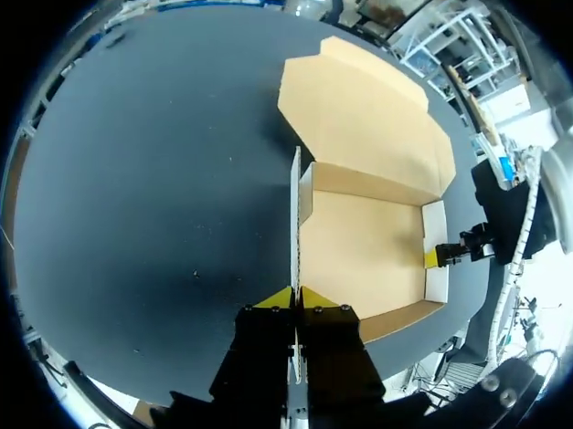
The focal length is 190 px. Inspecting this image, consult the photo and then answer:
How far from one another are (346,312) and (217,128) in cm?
18.6

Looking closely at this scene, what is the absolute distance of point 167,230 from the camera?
0.141 meters

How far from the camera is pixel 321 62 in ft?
0.478

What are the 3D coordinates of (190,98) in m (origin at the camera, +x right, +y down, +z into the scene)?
(-0.107, -0.129, 0.165)

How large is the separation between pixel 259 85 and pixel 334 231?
18.9 cm

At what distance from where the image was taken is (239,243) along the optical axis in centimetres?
15.7

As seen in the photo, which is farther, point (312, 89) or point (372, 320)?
point (372, 320)

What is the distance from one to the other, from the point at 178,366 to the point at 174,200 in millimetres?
158

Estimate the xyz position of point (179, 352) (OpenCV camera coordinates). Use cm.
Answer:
(-10.1, 12.5, 12.1)

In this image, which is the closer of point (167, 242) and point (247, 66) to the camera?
point (167, 242)

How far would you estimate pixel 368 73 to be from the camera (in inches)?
6.37

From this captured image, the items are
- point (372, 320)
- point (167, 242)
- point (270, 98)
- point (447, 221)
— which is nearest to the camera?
point (167, 242)

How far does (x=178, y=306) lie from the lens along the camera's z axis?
132mm

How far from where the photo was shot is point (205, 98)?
169 millimetres

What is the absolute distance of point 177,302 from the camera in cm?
13.2

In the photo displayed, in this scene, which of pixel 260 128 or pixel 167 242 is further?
pixel 260 128

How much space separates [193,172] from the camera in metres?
0.155

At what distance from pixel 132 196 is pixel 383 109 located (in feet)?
0.863

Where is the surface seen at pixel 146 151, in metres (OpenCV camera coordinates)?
(-0.137, -0.062, 0.144)

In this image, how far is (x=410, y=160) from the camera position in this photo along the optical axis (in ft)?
0.567

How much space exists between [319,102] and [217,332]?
8.58 inches

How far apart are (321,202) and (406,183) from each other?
9.4 centimetres

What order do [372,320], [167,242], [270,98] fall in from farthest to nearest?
1. [270,98]
2. [372,320]
3. [167,242]
